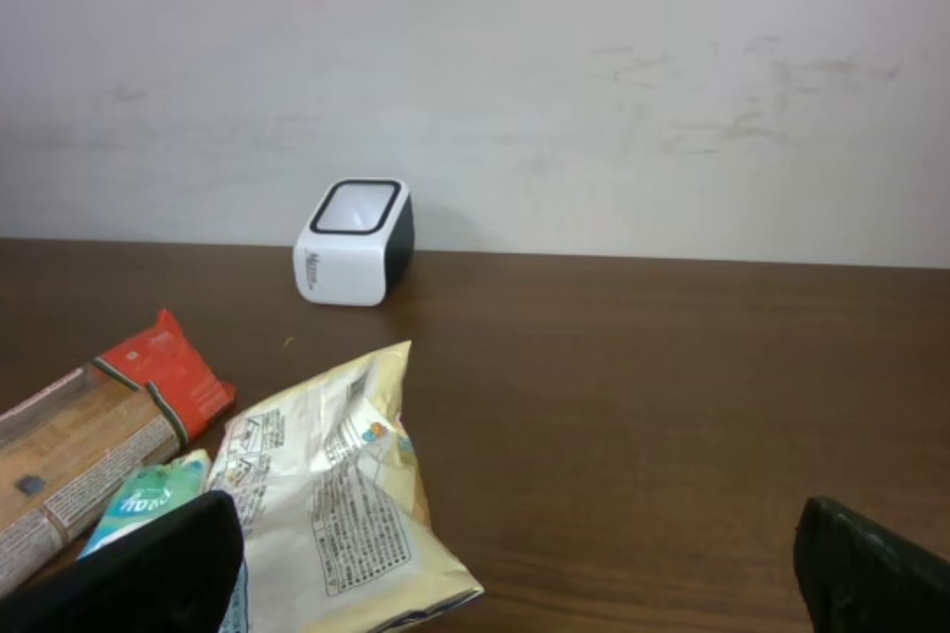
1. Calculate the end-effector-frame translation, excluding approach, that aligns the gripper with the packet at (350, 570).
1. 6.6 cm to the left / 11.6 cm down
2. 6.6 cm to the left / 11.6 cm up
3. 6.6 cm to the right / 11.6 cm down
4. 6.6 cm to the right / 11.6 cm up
1
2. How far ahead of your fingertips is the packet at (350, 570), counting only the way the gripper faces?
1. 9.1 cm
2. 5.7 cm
1
